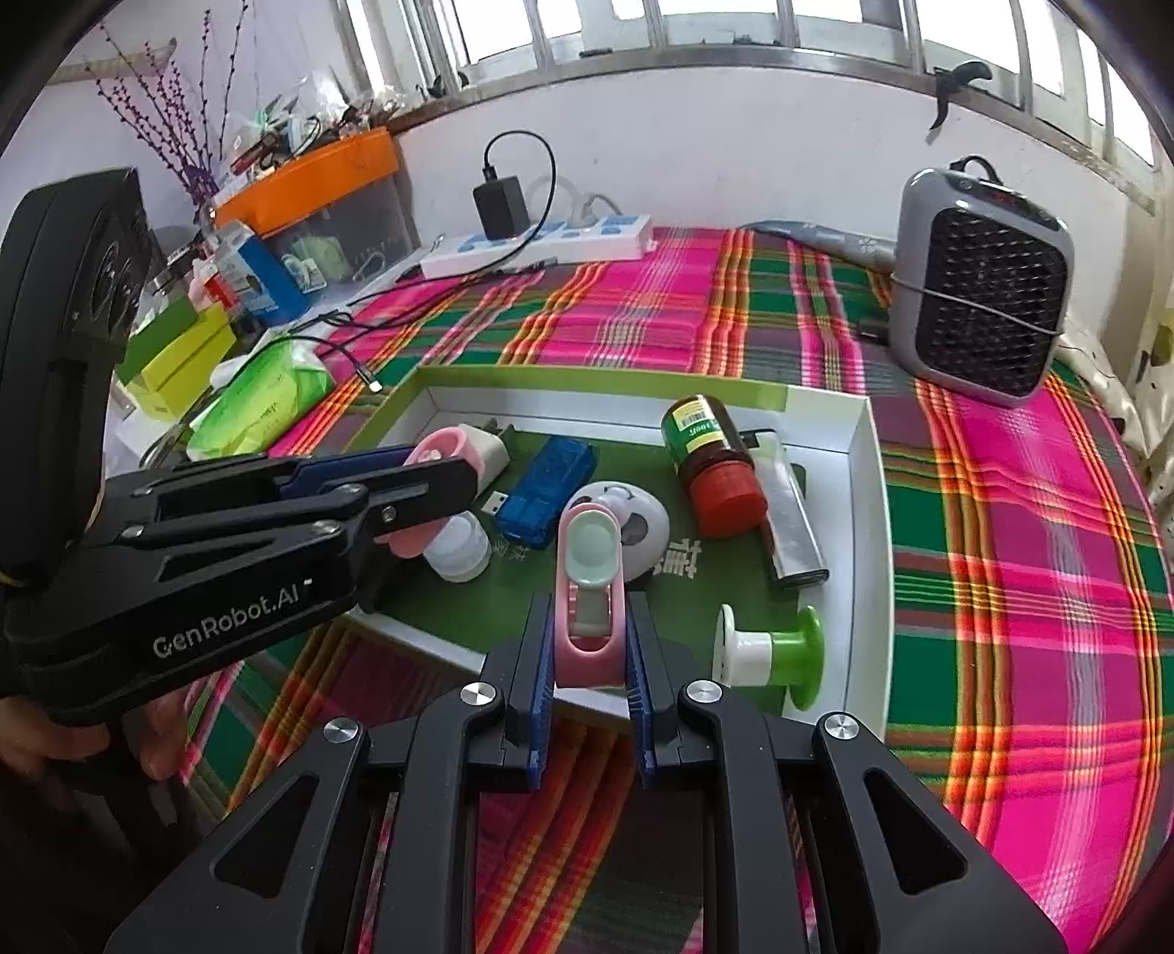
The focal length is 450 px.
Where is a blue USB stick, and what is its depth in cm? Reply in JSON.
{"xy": [547, 489], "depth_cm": 19.0}
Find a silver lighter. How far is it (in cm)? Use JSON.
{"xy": [789, 525], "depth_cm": 16.1}
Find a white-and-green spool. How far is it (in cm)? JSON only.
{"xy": [771, 650], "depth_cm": 11.9}
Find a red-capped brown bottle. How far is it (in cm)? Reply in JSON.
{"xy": [709, 456], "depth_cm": 16.5}
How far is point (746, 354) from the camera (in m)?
0.252
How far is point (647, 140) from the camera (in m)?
0.385
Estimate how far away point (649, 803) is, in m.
0.119
